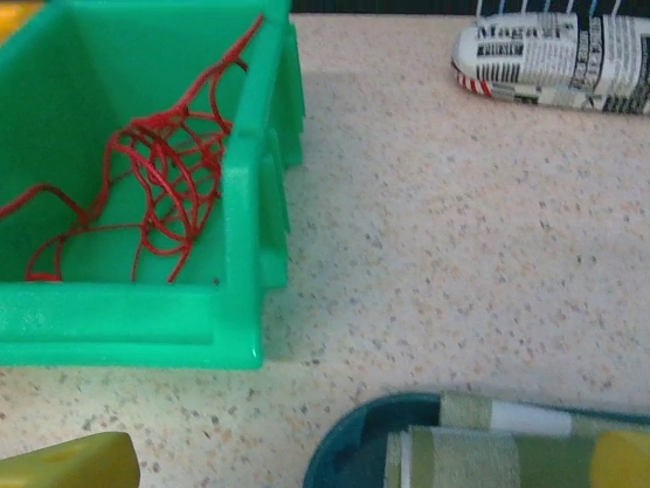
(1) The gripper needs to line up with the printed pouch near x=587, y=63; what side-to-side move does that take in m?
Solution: 0.14 m right
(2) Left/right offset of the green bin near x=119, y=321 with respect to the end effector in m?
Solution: 0.08 m left
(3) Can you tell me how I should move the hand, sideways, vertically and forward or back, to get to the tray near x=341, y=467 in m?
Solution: 0.01 m left, 0.05 m down and 0.04 m forward
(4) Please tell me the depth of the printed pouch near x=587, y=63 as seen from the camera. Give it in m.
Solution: About 0.27 m
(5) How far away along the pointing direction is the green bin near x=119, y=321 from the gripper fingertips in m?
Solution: About 0.06 m
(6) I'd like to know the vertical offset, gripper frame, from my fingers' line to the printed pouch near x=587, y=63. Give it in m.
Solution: 0.07 m up
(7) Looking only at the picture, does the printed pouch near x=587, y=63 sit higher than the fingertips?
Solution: Yes
